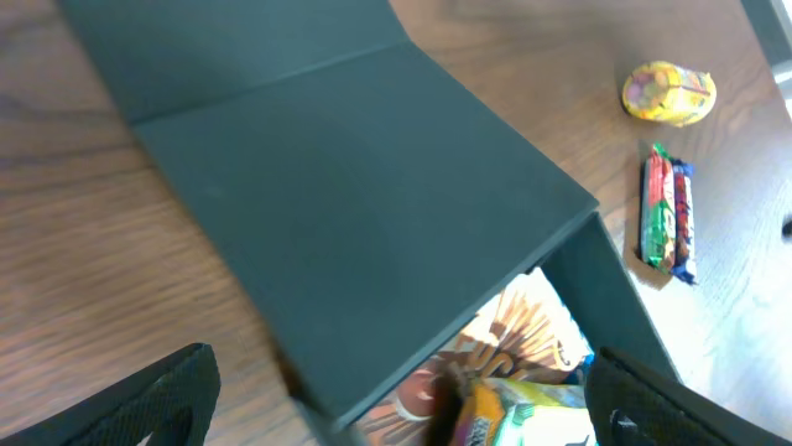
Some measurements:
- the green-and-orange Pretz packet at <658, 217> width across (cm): 3
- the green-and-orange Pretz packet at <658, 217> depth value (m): 0.40
